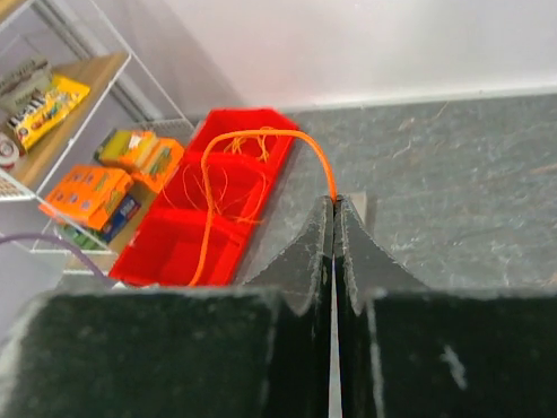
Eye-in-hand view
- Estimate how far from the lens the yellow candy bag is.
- 0.657 m
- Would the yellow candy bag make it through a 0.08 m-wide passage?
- yes
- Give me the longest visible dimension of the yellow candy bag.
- 0.120 m
